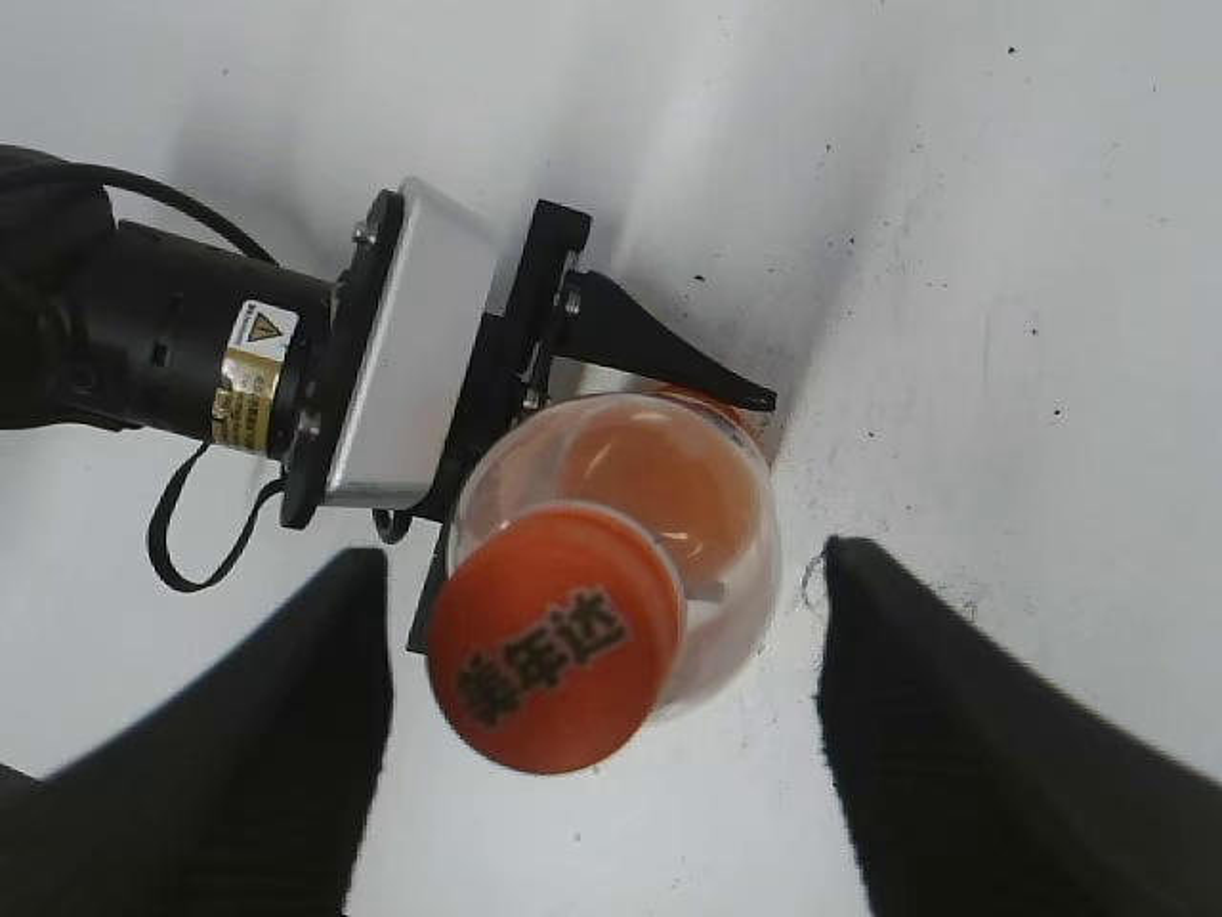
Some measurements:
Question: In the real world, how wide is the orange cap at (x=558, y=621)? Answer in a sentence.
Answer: The span of the orange cap at (x=558, y=621) from edge to edge is 3.3 centimeters.

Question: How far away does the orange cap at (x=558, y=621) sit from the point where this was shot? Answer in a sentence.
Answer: Seen from the camera, the orange cap at (x=558, y=621) lies at a depth of 11.4 centimeters.

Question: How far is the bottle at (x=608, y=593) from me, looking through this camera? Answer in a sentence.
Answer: The bottle at (x=608, y=593) lies at roughly 11.5 centimeters from the camera.

